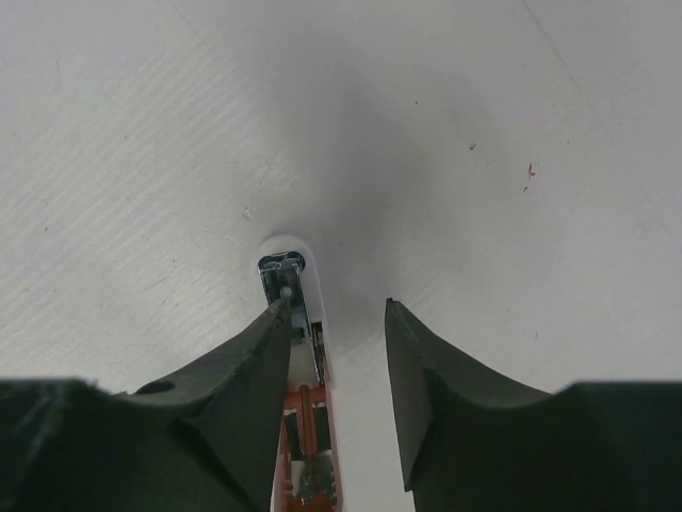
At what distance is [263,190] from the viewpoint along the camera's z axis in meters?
0.171

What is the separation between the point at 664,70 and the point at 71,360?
0.281 metres

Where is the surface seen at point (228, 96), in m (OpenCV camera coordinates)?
(-0.045, -0.064, 0.163)

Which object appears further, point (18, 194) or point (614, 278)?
point (614, 278)

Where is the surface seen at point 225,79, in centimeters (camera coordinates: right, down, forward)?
(-4.6, -7.0, 16.2)

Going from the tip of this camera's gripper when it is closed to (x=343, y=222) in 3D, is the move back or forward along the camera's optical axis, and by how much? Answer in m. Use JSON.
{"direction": "forward", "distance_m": 0.026}

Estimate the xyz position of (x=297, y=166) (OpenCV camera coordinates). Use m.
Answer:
(-0.018, -0.038, 0.170)

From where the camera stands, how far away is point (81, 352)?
0.181m

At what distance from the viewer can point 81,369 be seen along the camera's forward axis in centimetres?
18.3

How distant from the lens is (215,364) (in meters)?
0.088

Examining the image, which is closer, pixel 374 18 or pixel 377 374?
pixel 374 18

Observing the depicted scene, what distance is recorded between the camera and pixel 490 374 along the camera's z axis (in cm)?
8.2

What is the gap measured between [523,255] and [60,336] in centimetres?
20.7

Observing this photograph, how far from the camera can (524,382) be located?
195 mm

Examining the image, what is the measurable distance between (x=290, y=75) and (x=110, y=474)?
0.155 metres

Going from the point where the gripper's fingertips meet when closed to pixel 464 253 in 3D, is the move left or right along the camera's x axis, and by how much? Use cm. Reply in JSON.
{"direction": "right", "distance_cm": 5.4}

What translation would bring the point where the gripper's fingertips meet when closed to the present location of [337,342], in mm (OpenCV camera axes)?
(-1, 20, 37)

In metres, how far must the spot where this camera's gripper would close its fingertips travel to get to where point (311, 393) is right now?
0.040

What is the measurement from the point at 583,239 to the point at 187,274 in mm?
174

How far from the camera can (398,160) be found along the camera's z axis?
0.172 meters

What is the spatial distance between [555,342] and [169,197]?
0.183 meters

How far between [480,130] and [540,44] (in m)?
0.041

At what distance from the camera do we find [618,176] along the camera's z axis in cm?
17.8

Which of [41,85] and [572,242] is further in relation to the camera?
[572,242]

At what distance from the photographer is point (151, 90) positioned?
161 mm
